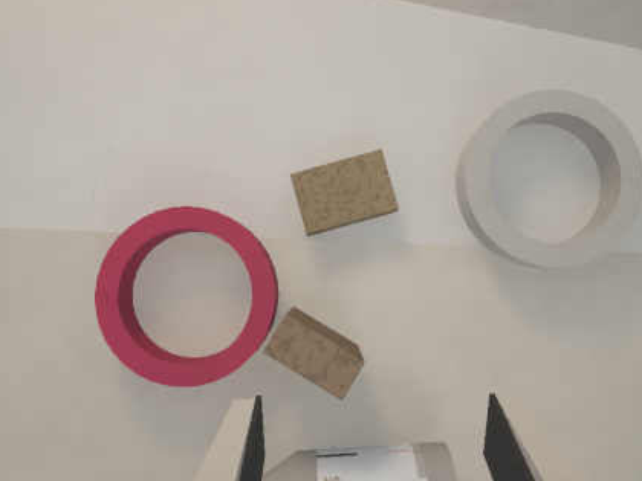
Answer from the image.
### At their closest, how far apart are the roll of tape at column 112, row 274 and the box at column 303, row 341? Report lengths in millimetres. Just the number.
5

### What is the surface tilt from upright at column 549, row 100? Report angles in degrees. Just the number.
90

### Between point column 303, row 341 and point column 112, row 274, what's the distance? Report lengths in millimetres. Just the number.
122

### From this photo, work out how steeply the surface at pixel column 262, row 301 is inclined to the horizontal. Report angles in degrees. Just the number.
0

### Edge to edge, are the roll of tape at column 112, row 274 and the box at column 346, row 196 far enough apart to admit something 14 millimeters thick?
Yes

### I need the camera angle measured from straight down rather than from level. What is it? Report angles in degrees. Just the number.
4

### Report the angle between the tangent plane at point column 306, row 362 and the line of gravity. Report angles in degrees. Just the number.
90

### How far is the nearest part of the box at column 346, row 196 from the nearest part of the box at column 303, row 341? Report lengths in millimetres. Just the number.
43

